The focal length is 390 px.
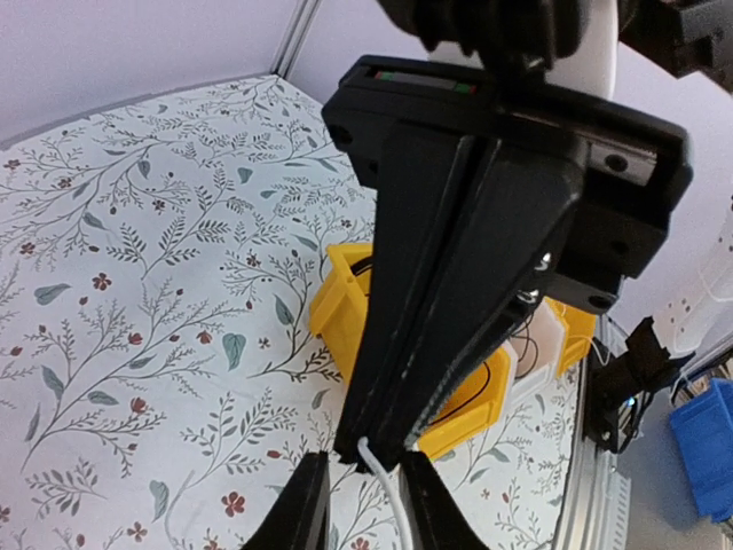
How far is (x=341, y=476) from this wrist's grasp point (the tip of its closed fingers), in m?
0.200

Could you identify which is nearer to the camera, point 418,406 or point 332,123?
point 418,406

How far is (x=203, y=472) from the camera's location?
0.730ft

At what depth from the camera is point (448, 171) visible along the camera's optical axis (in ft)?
0.272

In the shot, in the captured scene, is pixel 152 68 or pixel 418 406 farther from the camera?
pixel 152 68

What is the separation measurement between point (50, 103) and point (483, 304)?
0.522m

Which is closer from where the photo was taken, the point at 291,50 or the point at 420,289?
the point at 420,289

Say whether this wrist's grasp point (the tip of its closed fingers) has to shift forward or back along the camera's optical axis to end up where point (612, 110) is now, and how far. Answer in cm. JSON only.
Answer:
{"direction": "back", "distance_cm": 1.7}

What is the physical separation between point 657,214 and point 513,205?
45 mm

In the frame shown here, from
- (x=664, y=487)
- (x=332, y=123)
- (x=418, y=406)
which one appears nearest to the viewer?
(x=418, y=406)

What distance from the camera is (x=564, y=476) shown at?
352mm

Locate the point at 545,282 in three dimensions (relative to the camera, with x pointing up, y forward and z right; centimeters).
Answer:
(-0.4, 10.4, 5.2)

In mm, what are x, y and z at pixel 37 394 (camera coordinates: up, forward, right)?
(-86, 193, -223)

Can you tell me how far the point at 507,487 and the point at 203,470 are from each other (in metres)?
0.272

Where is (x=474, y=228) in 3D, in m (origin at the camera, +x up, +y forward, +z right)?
(0.008, 0.078, 0.023)

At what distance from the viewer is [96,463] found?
0.190m

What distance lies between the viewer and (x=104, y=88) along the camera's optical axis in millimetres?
400

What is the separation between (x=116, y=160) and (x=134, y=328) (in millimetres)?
208

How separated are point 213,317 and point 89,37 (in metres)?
0.371

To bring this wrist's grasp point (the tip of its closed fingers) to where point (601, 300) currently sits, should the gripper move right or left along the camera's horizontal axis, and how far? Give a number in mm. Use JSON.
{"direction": "right", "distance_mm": 76}

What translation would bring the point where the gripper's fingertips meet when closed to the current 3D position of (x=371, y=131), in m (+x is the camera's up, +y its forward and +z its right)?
(0.089, 0.008, 0.002)

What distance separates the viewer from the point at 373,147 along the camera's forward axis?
107mm

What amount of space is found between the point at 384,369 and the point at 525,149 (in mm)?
57

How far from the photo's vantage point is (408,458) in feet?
0.282

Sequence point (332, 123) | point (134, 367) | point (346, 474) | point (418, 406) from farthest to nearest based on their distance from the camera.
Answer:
point (346, 474) > point (134, 367) > point (332, 123) > point (418, 406)

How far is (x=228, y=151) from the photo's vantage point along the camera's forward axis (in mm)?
450

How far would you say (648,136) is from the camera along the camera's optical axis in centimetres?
7.4
